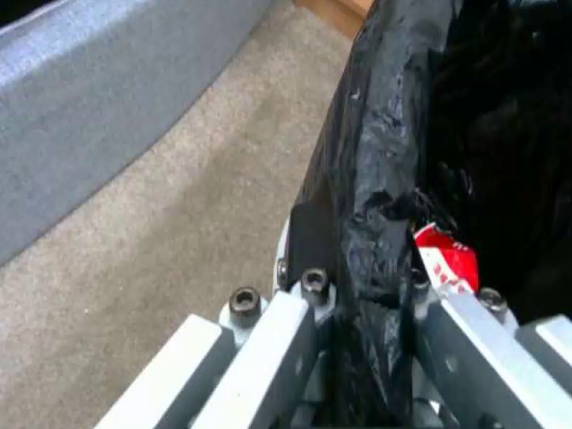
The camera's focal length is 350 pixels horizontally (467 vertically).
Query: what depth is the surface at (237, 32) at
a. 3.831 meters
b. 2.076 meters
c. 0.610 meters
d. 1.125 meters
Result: c
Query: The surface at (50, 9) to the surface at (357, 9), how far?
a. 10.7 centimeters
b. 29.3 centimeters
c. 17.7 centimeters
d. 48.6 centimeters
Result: d
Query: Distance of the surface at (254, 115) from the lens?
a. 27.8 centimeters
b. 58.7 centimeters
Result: b
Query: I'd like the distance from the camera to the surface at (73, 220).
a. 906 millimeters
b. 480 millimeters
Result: b
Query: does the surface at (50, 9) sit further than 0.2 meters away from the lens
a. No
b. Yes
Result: b
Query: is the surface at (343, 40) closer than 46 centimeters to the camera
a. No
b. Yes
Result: a
